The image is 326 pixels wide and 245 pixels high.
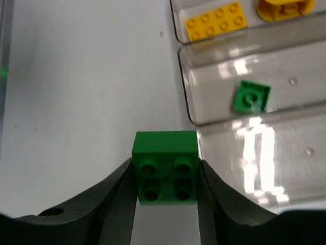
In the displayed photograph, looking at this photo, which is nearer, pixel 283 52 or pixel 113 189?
pixel 113 189

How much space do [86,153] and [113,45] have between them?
0.453ft

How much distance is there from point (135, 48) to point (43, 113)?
14.3 cm

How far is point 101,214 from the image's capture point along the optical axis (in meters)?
0.08

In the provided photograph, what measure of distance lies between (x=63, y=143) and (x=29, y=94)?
0.08 meters

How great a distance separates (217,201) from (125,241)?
0.05 meters

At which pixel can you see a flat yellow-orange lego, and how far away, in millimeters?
[217,20], 289 millimeters

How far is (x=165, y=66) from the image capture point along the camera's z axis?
0.32 meters

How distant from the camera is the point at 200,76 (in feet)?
1.00

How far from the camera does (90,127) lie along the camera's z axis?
324 mm

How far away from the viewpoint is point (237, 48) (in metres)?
0.30

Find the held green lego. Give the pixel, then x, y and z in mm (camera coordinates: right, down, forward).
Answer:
(165,153), at (1, 15, 125)

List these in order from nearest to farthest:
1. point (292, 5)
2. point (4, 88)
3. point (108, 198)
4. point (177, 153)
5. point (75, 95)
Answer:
point (108, 198)
point (177, 153)
point (292, 5)
point (75, 95)
point (4, 88)

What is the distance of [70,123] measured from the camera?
331 millimetres

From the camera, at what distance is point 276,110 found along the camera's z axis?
28.0cm

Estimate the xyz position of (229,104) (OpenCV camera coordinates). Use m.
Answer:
(0.075, -0.020, 0.292)

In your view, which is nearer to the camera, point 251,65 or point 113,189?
point 113,189

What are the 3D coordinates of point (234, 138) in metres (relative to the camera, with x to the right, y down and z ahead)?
(0.079, 0.018, 0.284)

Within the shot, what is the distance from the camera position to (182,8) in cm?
32.3
